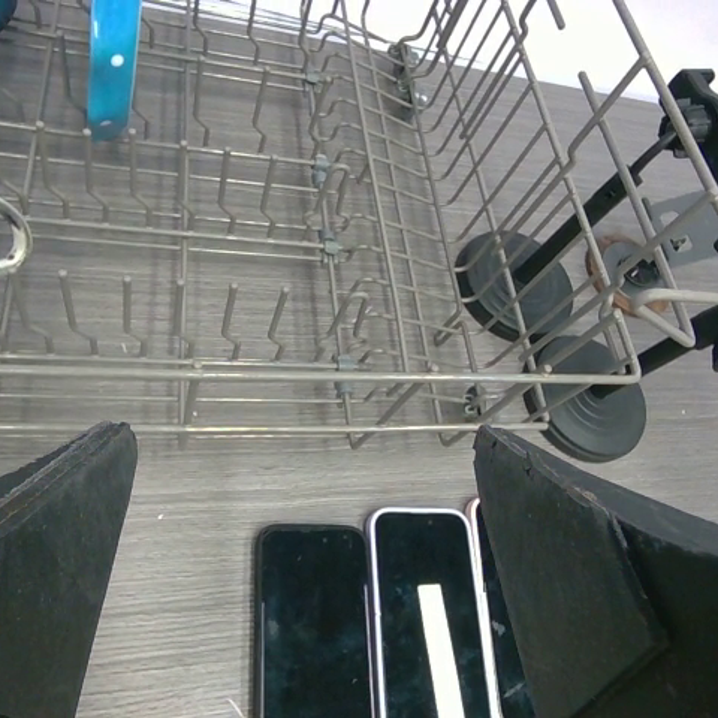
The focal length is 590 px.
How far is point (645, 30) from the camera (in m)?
0.67
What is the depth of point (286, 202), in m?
0.49
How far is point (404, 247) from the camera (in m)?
0.51
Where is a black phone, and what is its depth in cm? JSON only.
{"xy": [313, 673], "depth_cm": 34.5}
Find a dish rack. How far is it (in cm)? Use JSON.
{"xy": [264, 284], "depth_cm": 45.6}
